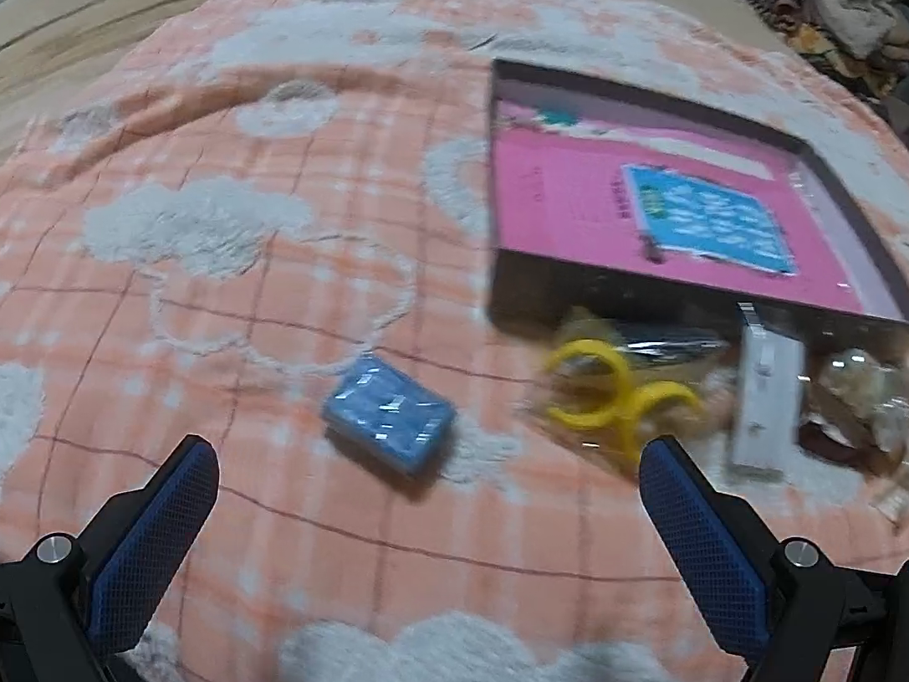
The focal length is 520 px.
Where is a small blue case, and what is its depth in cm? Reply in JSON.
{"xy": [376, 405], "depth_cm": 18.3}
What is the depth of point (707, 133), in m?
0.376
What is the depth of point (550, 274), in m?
0.216
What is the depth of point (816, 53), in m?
1.201
